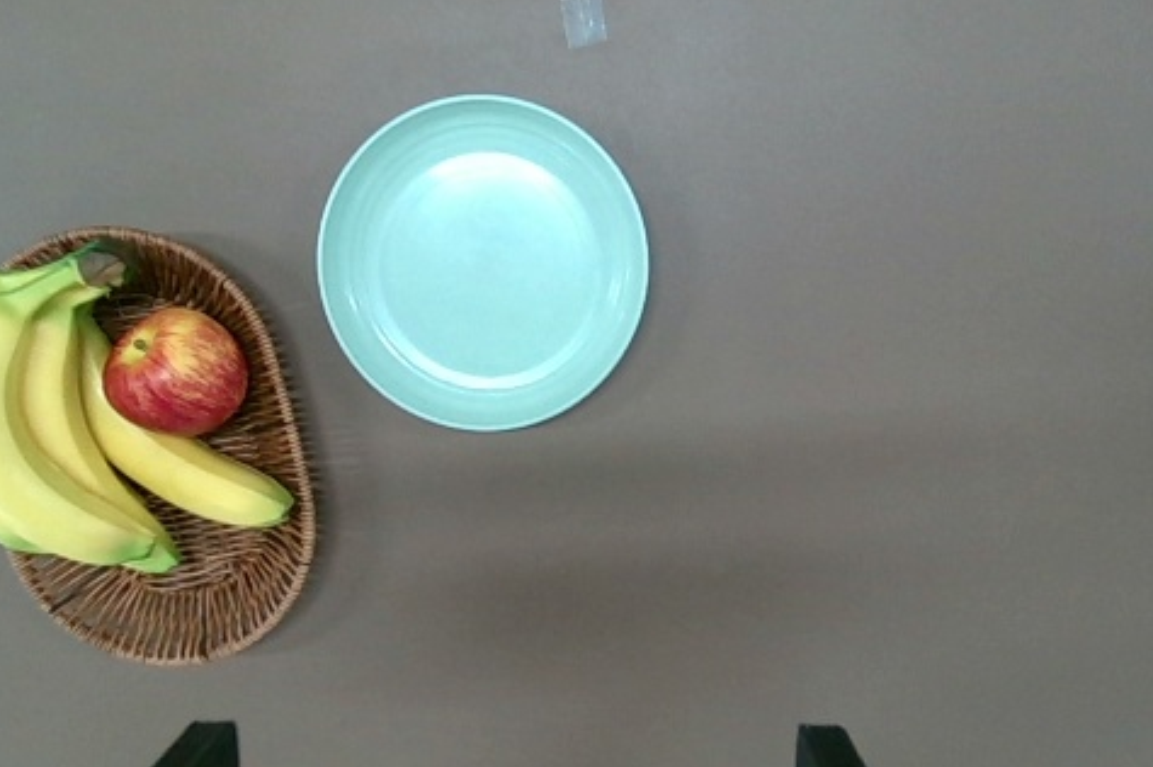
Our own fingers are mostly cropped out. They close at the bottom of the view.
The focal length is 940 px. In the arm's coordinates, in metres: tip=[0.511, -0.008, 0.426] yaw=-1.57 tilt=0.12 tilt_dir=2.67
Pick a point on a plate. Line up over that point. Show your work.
Plate: at (484, 243)
Going straight down, the gripper lands at: (600, 360)
Error right in the image: about -0.071 m
Error up in the image: about 0.069 m
Image right, in the arm's axes = (cos(yaw), sin(yaw)) = (cos(-1.57), sin(-1.57)) = (0.001, -1.000)
Image up, in the arm's axes = (-sin(yaw), cos(yaw)) = (1.000, 0.001)
Move = error right * image right + error up * image up = -0.071 * (0.001, -1.000) + 0.069 * (1.000, 0.001) = (0.069, 0.071) m
Target = tip + move = (0.511, -0.008) + (0.069, 0.071) = (0.580, 0.063) m
Length of the move = sqrt(0.069^2 + 0.071^2) = 0.099 m
Already lined up (within 0.02 m)? 0.099 >= 0.02, so no
